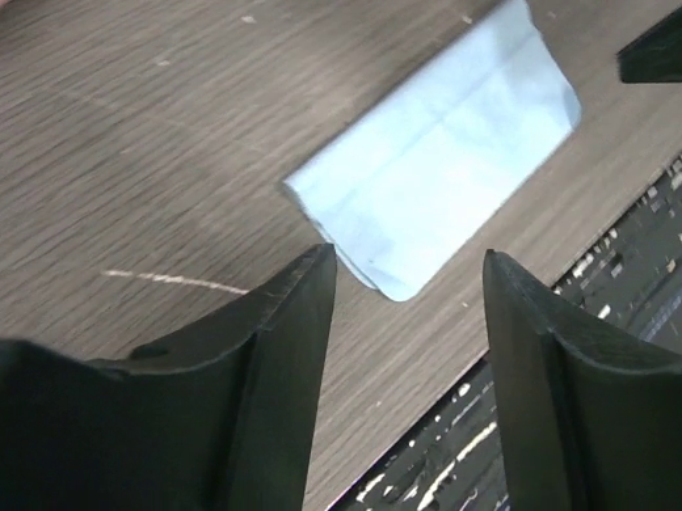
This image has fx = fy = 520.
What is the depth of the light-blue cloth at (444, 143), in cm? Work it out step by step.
Physical size ≈ 7.0 cm
Opposite edges: (398, 88), (497, 207)
Size in pixels = sqrt((497 - 398)^2 + (207 - 88)^2) = 155 px
Depth = focal length * physical size / size in pixels = 520 * 7.0 / 155 = 23.5 cm
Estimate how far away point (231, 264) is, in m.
0.187
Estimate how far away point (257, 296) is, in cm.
10.2
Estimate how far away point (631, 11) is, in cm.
27.5
